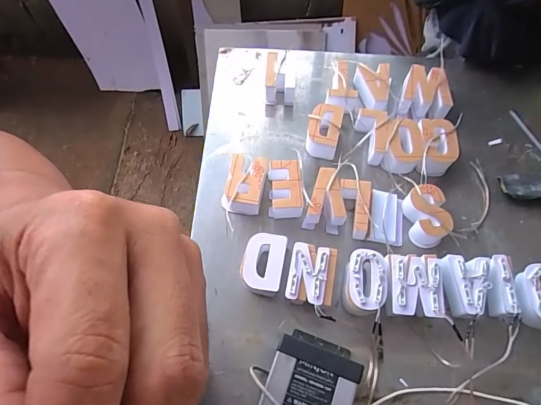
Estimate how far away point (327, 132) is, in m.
0.631
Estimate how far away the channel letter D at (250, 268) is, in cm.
56.2
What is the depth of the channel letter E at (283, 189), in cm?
61.0
